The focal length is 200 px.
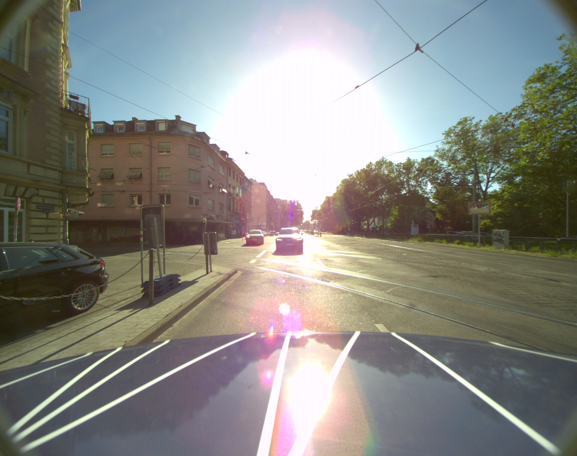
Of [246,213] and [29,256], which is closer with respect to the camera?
[29,256]

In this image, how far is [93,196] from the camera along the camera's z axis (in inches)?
504

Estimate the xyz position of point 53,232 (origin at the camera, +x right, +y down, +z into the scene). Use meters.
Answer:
(-11.64, 0.10, 9.99)

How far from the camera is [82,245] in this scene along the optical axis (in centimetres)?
2418

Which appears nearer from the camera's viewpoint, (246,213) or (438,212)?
(246,213)

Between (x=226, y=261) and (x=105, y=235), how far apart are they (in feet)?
77.9

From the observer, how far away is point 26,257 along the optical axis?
11.1 ft

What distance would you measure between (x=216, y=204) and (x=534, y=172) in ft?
117

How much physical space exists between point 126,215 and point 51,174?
16740mm

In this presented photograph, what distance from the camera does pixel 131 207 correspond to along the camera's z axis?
2435cm

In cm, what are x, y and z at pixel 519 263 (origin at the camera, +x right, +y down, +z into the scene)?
(1099, 159, 971)

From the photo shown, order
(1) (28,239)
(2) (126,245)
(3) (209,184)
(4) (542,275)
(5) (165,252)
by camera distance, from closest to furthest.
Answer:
1. (4) (542,275)
2. (1) (28,239)
3. (5) (165,252)
4. (2) (126,245)
5. (3) (209,184)

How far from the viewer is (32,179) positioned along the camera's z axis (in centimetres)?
921

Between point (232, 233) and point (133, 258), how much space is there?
25548 mm

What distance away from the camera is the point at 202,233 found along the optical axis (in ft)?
86.3

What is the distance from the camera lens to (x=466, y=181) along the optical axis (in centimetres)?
2982

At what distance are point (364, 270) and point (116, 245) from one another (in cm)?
2786

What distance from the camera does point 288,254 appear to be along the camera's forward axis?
12.8 m

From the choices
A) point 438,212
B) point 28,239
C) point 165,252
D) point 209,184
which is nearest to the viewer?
point 28,239

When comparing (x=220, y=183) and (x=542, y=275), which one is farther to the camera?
(x=220, y=183)

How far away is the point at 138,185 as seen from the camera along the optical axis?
79.7ft

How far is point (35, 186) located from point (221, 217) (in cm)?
1992

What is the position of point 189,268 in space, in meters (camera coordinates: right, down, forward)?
(-4.33, 1.67, 8.80)
